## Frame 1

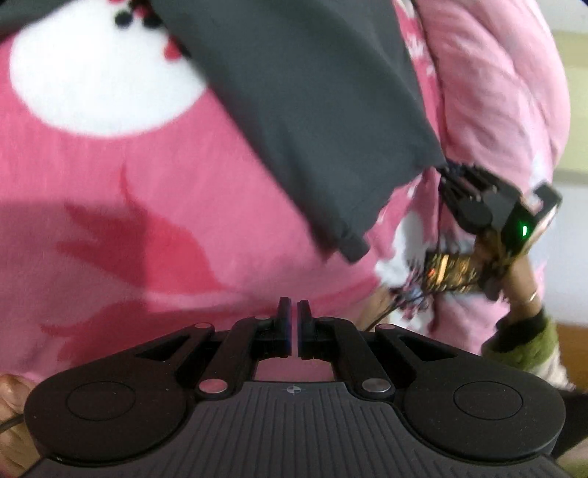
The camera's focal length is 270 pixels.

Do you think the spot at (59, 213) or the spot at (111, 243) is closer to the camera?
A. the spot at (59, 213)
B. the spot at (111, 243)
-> A. the spot at (59, 213)
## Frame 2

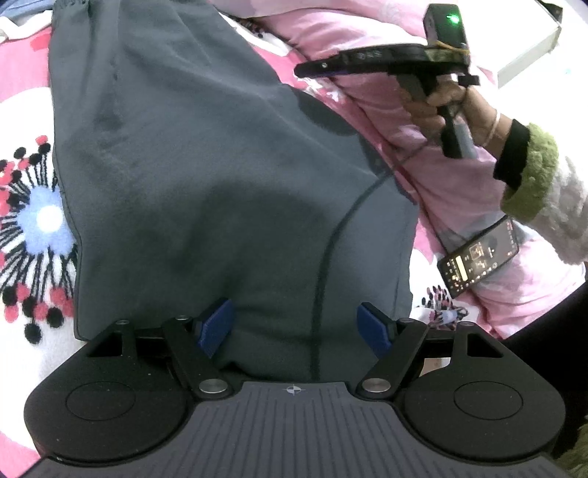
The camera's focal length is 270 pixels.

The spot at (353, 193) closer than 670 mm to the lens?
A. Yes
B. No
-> A. Yes
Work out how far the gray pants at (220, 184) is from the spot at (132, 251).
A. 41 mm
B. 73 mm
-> B. 73 mm
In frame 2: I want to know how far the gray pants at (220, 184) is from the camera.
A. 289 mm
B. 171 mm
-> B. 171 mm
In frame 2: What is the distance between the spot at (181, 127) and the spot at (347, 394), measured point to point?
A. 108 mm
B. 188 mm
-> B. 188 mm
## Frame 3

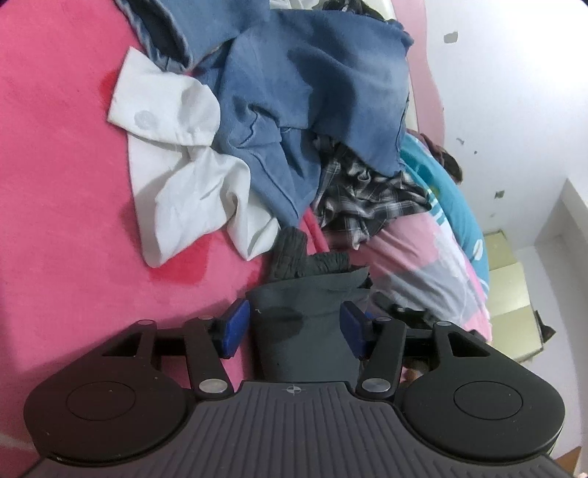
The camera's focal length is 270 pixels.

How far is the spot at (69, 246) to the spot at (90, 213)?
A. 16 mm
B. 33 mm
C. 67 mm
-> A. 16 mm
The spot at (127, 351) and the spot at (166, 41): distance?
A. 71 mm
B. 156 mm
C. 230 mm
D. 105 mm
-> B. 156 mm
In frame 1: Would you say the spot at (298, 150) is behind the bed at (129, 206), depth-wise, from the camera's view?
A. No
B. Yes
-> B. Yes
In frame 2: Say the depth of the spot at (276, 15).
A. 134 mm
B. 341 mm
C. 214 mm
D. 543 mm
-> B. 341 mm
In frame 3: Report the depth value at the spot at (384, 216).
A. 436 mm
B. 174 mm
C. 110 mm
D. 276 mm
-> A. 436 mm
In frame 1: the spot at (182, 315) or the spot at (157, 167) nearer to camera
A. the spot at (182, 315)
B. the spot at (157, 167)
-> B. the spot at (157, 167)
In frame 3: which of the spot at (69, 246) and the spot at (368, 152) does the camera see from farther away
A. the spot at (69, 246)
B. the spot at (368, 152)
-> B. the spot at (368, 152)
